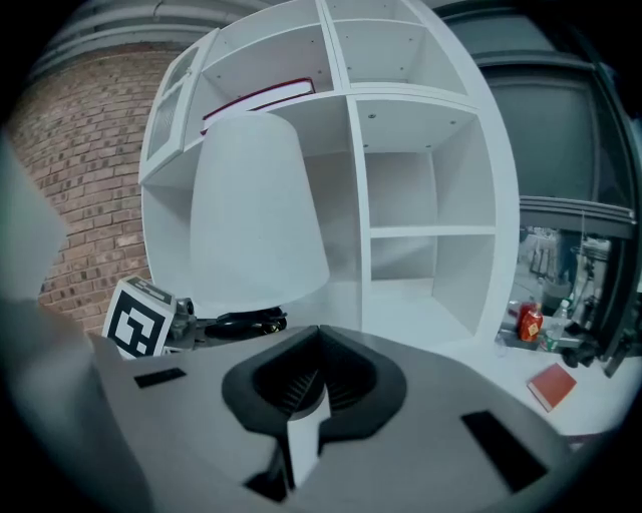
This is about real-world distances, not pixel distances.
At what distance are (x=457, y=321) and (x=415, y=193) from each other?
15.66 inches

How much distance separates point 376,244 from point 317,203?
16.89 inches

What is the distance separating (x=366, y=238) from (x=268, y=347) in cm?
20.0

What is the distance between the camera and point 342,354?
0.08 metres

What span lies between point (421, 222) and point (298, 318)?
1.613 feet

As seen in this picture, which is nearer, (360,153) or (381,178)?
(360,153)

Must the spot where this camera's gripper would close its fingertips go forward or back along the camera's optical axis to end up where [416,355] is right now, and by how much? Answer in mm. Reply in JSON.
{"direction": "back", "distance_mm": 47}

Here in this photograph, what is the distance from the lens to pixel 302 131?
0.973 ft

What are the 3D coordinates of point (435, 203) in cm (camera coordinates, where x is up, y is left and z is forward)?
(15.5, -35.1, 39.2)

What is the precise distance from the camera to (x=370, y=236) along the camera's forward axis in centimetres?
22.9

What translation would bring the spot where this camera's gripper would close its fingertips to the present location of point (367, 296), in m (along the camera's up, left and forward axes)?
(-0.020, -0.085, 0.143)

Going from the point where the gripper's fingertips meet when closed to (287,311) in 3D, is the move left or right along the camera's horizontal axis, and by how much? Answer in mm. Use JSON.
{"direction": "left", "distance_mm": 106}

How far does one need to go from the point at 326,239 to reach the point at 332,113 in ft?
2.12

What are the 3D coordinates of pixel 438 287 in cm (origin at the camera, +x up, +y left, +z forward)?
(-10.5, -36.9, 40.6)

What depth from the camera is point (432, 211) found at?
1.332 feet

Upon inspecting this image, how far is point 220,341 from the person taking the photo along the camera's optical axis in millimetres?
131

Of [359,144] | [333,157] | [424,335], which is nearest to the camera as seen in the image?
[359,144]

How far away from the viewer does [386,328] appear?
330 mm

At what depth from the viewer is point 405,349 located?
66 mm

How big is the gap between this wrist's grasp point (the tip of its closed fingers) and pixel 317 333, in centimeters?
1.1

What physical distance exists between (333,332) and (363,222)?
0.17 metres

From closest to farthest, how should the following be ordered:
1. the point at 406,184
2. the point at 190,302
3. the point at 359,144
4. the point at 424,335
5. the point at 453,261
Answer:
the point at 190,302 < the point at 359,144 < the point at 424,335 < the point at 453,261 < the point at 406,184

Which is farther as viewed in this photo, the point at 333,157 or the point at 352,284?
the point at 333,157

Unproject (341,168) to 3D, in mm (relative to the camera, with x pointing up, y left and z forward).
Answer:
(450, -101, 733)

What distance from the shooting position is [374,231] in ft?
0.74

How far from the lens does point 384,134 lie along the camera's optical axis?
290 millimetres

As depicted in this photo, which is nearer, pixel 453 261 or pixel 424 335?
pixel 424 335
